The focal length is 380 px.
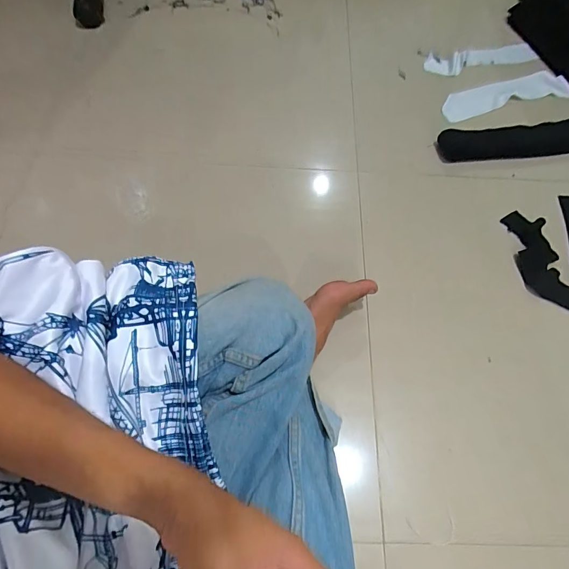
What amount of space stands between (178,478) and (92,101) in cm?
148.2

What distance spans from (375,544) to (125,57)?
1.315 meters

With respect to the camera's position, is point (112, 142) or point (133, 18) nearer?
point (133, 18)

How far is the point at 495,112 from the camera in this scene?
0.796 metres

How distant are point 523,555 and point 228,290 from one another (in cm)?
47.2

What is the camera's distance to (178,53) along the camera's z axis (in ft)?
3.760

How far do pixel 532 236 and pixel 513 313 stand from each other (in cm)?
15.9

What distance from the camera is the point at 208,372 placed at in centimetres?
39.0

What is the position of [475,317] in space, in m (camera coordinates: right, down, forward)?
(0.295, 0.052, 0.580)

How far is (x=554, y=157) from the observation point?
2.408ft

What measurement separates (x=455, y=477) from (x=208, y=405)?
336 mm

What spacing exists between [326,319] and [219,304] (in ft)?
0.511

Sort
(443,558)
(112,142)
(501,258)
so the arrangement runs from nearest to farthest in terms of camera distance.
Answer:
(443,558), (501,258), (112,142)

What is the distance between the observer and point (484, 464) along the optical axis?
19.24 inches

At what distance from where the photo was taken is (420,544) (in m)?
0.445

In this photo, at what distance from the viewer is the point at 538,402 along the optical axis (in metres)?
0.531

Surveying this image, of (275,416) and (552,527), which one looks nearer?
(275,416)

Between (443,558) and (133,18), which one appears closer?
(443,558)

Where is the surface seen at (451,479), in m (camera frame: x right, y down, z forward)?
(0.215, 0.252, 0.476)

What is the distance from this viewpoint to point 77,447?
0.906ft

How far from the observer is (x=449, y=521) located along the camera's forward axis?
0.456m

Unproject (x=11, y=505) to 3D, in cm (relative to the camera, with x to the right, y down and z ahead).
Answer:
(-20.6, 16.8, 29.2)

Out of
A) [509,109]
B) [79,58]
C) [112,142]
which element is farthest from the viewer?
[112,142]
